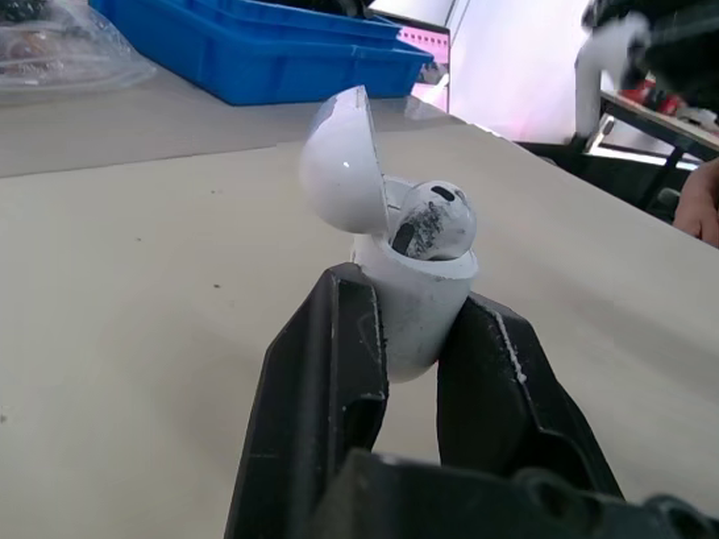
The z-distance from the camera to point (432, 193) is 3.3 inches.
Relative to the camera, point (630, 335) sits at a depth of 12.7 inches.
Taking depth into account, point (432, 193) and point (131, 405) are 5.2 inches apart.
